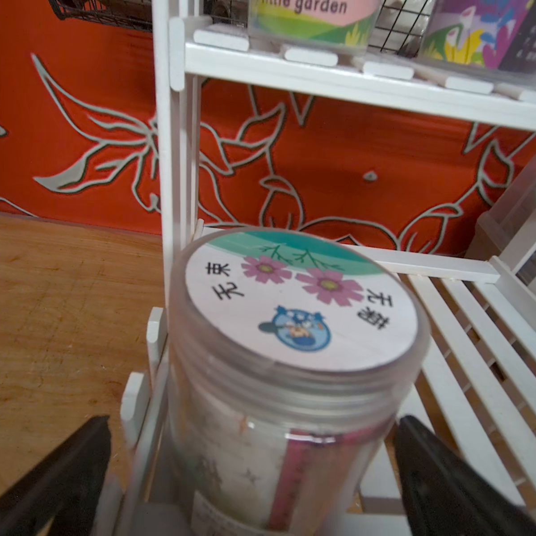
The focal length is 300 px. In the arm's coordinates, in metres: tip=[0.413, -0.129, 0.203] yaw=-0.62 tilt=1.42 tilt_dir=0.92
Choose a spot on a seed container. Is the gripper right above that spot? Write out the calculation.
Seed container: pixel (298, 301)
Going straight down, the gripper lands at: (249, 429)
Error right in the image ≈ 0.011 m
Error up in the image ≈ 0.023 m
Image right, in the arm's axes = (cos(yaw), sin(yaw)) = (cos(-0.62), sin(-0.62)) = (0.814, -0.581)
Image up, in the arm's axes = (-sin(yaw), cos(yaw)) = (0.581, 0.814)
Move = error right × image right + error up × image up = 0.011 × (0.814, -0.581) + 0.023 × (0.581, 0.814) = (0.022, 0.012) m
New position = tip + move = (0.413, -0.129) + (0.022, 0.012) = (0.435, -0.117) m
Distance to move = √(0.022² + 0.012²) = 0.025 m
Lined up (within 0.02 m)? 0.025 ≥ 0.02, so no
